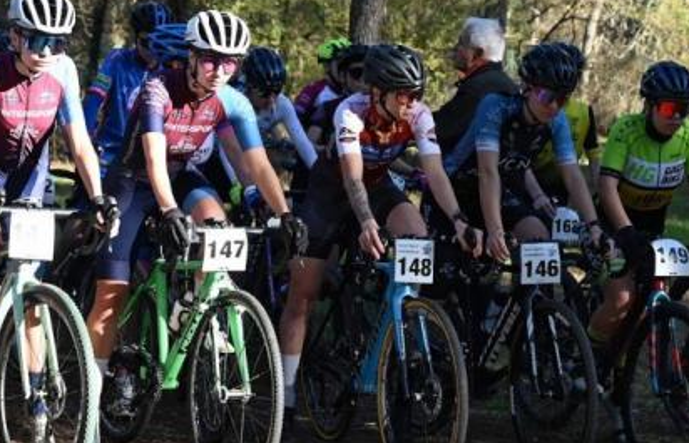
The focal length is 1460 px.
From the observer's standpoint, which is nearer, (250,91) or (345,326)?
(345,326)

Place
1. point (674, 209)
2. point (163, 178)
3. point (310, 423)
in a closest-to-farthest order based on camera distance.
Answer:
point (163, 178) < point (310, 423) < point (674, 209)

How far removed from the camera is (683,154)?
25.7ft

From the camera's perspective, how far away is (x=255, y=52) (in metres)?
9.15

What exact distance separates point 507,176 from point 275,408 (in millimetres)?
2448

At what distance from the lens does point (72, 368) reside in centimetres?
593

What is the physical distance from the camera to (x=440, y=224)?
8120mm

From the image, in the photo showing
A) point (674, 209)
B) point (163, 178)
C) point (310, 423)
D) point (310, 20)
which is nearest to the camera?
point (163, 178)

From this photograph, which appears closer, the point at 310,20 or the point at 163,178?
the point at 163,178

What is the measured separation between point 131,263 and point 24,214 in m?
1.44

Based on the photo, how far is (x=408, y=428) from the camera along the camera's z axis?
264 inches

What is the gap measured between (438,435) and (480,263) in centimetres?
124

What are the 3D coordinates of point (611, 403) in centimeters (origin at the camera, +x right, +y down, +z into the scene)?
(140, 96, 769)

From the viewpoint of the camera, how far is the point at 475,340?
7608 millimetres

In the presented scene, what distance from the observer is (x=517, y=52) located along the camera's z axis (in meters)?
32.7

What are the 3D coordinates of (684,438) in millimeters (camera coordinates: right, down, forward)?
(1704, 1089, 7336)

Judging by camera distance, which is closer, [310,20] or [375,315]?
[375,315]

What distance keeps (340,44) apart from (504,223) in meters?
2.45

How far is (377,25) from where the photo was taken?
53.5 ft

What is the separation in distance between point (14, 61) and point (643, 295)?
3312mm

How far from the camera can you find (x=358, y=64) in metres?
9.21

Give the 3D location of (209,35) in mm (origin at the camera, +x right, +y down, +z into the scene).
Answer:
(-620, -855, 6698)

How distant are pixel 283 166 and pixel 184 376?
1.78 m
